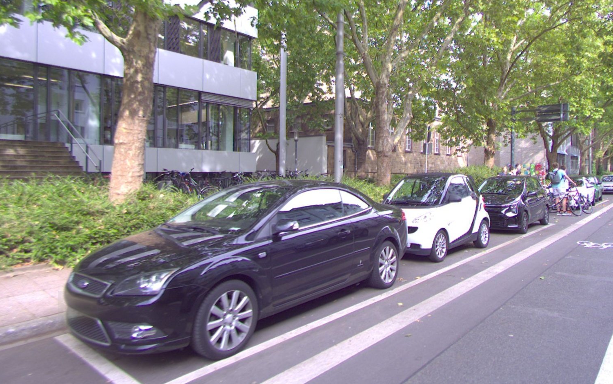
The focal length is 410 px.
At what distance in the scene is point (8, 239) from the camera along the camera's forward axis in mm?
5830

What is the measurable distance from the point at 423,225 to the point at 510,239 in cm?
333

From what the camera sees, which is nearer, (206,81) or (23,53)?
(23,53)

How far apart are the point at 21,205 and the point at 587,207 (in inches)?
753

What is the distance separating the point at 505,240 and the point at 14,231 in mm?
9015

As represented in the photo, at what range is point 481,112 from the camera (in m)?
21.9

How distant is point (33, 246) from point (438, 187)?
7256mm

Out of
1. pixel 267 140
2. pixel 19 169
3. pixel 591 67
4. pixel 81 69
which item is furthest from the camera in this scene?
pixel 267 140

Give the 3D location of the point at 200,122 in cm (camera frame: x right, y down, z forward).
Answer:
(-576, -367, 2249)

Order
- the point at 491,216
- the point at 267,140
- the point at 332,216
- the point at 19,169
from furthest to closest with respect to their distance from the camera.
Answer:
the point at 267,140
the point at 19,169
the point at 491,216
the point at 332,216

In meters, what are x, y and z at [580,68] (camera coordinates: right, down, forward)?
(15.44, -6.62, 21.45)

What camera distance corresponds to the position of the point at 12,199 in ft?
22.7

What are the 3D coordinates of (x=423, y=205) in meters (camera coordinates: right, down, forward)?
(2.13, 0.23, 7.21)

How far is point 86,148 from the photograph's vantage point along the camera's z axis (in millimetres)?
12210

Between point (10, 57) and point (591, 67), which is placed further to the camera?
point (591, 67)

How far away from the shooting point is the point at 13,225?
6108 millimetres

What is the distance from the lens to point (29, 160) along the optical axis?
1227 cm

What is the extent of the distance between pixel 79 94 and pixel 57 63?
86.7 inches

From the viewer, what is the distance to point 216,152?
905 inches

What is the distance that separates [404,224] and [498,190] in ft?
20.3

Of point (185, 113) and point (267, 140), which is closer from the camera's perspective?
point (185, 113)

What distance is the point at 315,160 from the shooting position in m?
33.7

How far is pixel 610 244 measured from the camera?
325 inches
